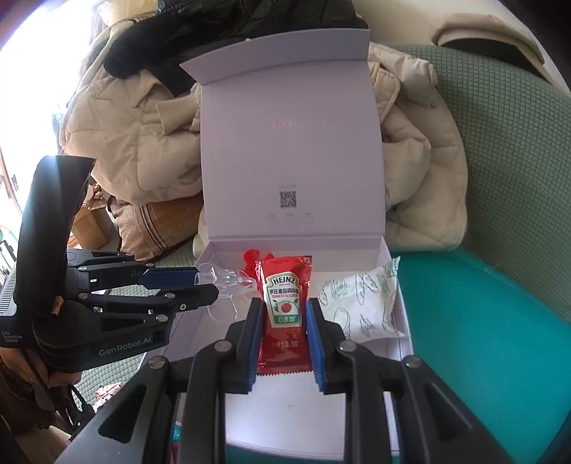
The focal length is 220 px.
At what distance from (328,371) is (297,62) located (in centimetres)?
29.8

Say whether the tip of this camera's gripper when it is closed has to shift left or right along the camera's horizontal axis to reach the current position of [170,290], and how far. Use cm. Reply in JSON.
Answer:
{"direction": "left", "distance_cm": 8.1}

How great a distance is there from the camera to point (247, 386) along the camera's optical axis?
65 millimetres

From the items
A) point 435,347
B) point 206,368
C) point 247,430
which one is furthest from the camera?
point 435,347

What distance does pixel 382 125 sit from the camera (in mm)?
245

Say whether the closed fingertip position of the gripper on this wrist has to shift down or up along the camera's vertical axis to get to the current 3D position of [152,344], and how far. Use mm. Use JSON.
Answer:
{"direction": "down", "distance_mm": 18}

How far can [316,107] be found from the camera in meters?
0.211

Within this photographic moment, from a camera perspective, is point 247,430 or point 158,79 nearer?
point 247,430

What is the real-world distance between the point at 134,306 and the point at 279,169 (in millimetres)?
199

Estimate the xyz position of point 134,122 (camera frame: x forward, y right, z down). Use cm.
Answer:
(26.8, -25.9, -21.5)

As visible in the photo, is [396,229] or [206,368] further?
[396,229]

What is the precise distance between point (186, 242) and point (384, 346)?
1.174 ft

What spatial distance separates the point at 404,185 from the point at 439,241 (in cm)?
9.0

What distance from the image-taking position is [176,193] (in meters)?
0.327

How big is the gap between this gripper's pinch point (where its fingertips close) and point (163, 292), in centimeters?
8.5

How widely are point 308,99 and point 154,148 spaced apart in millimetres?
222

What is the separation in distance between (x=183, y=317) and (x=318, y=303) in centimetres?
16.8

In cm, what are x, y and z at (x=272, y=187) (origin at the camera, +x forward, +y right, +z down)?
(24.3, -1.3, -6.8)

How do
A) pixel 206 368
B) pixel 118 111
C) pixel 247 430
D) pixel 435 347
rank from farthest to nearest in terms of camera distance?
pixel 118 111 > pixel 435 347 > pixel 247 430 > pixel 206 368

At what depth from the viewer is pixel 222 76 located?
21.5 cm

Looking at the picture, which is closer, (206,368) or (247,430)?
(206,368)

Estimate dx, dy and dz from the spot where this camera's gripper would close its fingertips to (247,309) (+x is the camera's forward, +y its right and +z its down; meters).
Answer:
(0.119, -0.044, 0.037)

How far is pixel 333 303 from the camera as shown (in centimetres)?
18.7

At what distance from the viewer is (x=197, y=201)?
0.362 meters

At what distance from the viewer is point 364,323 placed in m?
0.155

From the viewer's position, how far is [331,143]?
21.8 cm

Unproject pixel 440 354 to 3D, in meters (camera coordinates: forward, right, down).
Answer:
(0.164, 0.164, 0.112)
